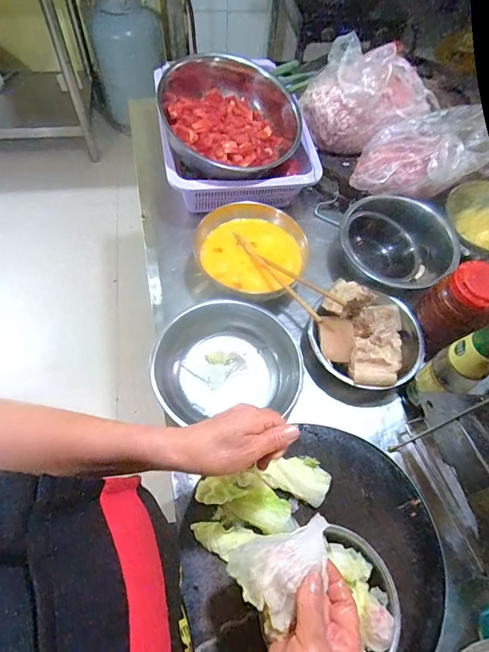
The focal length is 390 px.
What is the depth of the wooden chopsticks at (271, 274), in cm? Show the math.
Edge pixels: (234, 235), (343, 305)
Real span ≈ 21.3 cm
Span in the image = √((343 − 234)² + (305 − 235)²) = 130 px
Distance from the camera = focal length × real span / span in the image = 390 × 21.3 / 130 = 63.9 cm
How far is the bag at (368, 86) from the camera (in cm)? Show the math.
Edge pixels: (309, 130), (415, 68)
Real span ≈ 23.3 cm
Span in the image = √((415 − 309)² + (130 − 68)²) = 123 px
Distance from the camera = focal length × real span / span in the image = 390 × 23.3 / 123 = 73.9 cm
